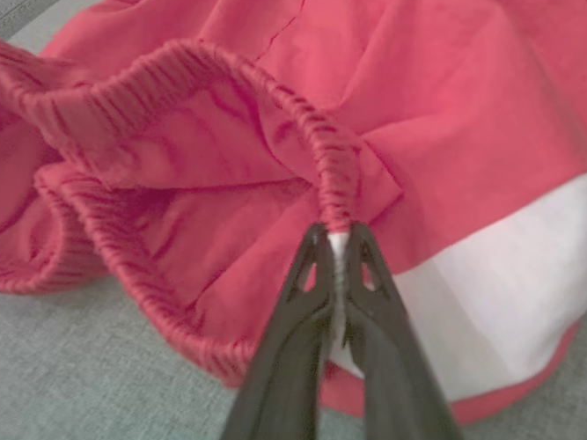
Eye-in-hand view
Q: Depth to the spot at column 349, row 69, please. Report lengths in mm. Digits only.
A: 151
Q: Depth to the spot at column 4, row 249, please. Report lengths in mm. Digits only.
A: 150
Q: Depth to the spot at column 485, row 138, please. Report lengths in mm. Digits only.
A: 117
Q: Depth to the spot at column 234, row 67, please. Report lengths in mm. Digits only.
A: 123
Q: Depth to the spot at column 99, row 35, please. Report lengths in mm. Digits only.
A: 172
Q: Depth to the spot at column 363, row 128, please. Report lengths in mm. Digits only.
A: 137
